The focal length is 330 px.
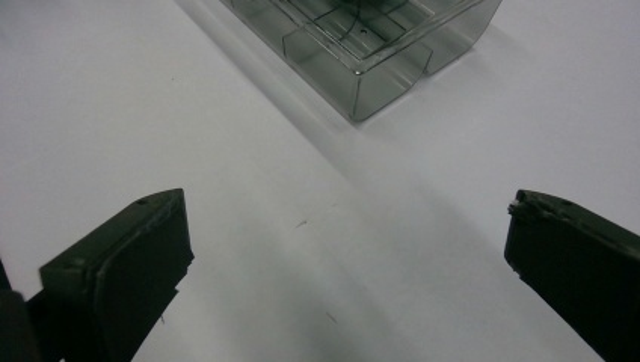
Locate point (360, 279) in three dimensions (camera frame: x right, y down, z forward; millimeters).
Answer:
(19, 46, 152)

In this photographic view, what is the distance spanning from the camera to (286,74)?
0.210m

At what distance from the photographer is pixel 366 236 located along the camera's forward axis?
0.162 m

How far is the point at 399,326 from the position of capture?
0.470 feet

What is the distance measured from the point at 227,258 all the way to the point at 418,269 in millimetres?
91

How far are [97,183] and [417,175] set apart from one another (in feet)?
0.560

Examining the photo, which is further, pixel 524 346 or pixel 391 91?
pixel 391 91

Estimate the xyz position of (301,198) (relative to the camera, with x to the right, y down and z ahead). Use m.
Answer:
(-0.009, 0.009, 0.171)

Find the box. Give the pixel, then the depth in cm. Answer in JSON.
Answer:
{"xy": [363, 46], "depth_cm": 22.1}

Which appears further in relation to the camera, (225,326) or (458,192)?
(458,192)

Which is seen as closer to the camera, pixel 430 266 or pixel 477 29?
pixel 430 266

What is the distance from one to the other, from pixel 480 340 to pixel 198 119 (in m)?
0.183

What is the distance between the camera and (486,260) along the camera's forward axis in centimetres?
15.7

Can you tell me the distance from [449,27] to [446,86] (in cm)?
4.0

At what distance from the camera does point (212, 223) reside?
0.163 metres

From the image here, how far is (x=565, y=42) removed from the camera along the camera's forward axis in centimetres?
22.8

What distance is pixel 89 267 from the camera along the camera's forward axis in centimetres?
5.4

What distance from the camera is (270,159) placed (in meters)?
0.181
